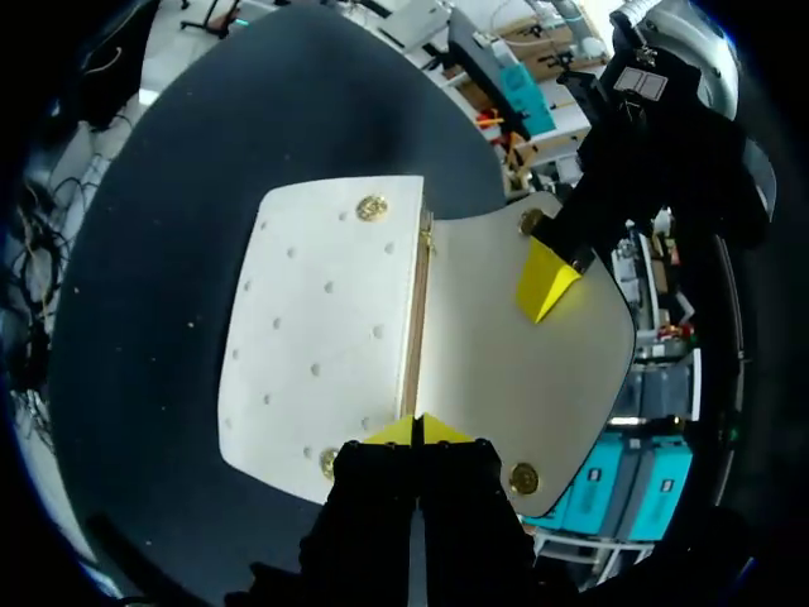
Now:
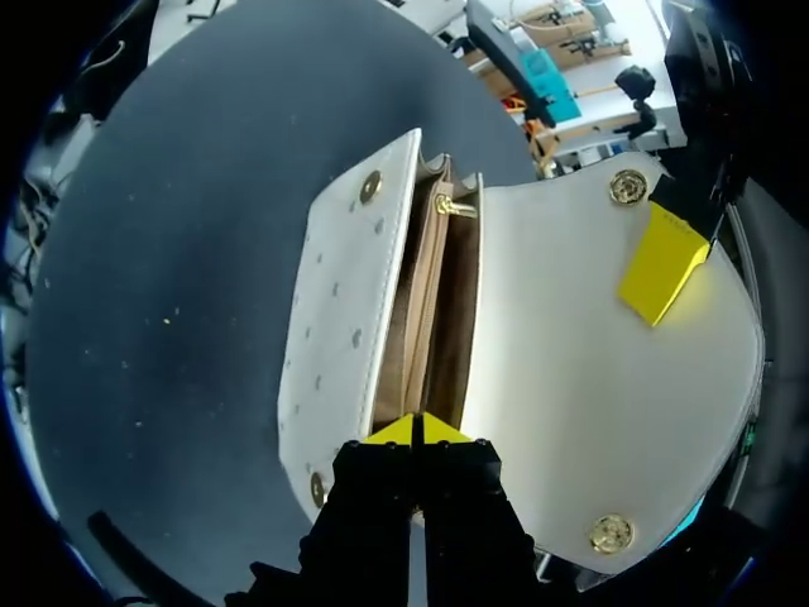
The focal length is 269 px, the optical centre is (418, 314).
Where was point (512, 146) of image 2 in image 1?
[482, 165]
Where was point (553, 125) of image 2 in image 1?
[528, 138]
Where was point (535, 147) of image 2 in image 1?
[513, 157]
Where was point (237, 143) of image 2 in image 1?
[242, 179]
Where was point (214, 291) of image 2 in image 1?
[229, 302]
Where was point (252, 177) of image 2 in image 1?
[256, 209]
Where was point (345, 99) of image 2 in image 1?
[330, 135]
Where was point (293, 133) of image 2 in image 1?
[288, 170]
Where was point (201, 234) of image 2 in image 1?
[217, 256]
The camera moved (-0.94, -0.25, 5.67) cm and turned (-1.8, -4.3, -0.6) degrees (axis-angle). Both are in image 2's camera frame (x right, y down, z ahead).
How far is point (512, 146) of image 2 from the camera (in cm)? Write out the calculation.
In image 1: (482, 165)
Lens distortion: too large to triangulate
Depth ≈ 48.9 cm
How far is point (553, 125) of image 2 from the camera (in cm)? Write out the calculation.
In image 1: (528, 138)
Lens distortion: too large to triangulate
Depth ≈ 98.1 cm
